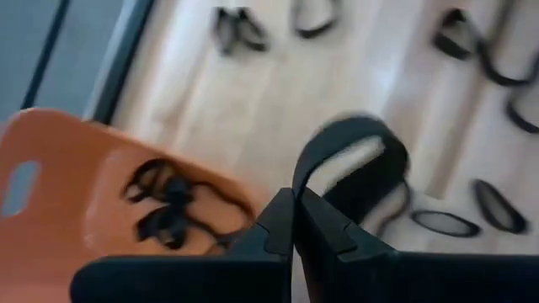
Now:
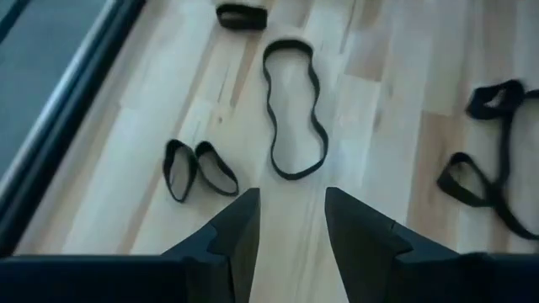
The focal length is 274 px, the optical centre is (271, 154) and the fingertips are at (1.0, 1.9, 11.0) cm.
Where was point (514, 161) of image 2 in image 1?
[511, 21]
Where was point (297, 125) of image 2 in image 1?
out of view
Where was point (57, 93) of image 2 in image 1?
out of view
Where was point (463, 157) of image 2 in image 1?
[459, 17]
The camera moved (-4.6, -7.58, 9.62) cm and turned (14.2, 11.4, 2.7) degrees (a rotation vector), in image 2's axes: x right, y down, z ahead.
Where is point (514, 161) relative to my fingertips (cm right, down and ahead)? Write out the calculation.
In image 1: (511, 21)
Lens distortion: small
With the camera's turn undone = (511, 21) rotated by (-14.2, -11.4, -2.7) degrees = (411, 101)
Shift in x = 411 - 514 = -103 px
Pixels from centre = 411 - 271 = 140 px
Depth = (focal length * move right - pixels from centre * move ahead) / shift = (274 * (-4.6) - 140 * 9.62) / (-103) = (-1260.4 - 1346.8) / (-103) = -2607.2 / (-103) = 25.3 cm
Right of the camera ≈ 22.8 cm
Down from the camera ≈ 0.7 cm
Offset = (right, down, depth) - fingertips = (22.8, 0.7, 25.3) - (1.0, 1.9, 11.0) = (21.8, -1.2, 14.3) cm
Would the fingertips close on that exact spot? no
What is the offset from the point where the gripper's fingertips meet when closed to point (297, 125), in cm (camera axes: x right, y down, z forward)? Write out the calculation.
In image 1: out of view, so can't triangulate
Estimated depth ≈ 26.4 cm
Right of the camera = (x - centre x) * depth / focal length = (297 - 271) * 26.4 / 274 = 2.5 cm
Down from the camera = (y - centre y) * depth / focal length = (125 - 154) * 26.4 / 274 = -2.8 cm
Offset = (right, down, depth) - fingertips = (2.5, -2.8, 26.4) - (1.0, 1.9, 11.0) = (1.5, -4.7, 15.4) cm
Would the fingertips close on that exact spot? no
